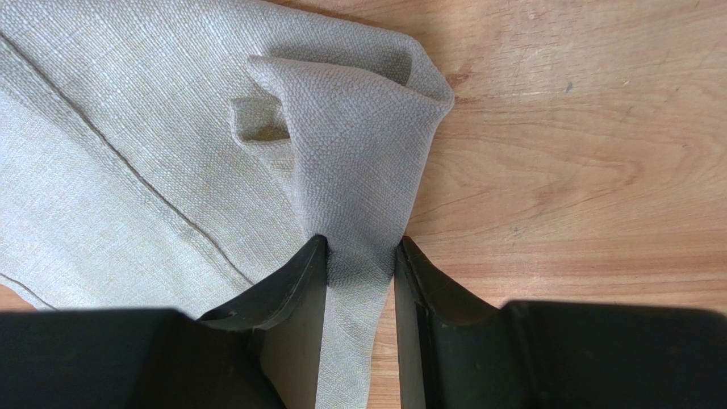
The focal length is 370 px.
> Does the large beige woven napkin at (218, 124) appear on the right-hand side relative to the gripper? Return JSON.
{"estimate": false}
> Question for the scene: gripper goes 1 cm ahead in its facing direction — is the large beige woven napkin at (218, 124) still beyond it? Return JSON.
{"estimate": true}
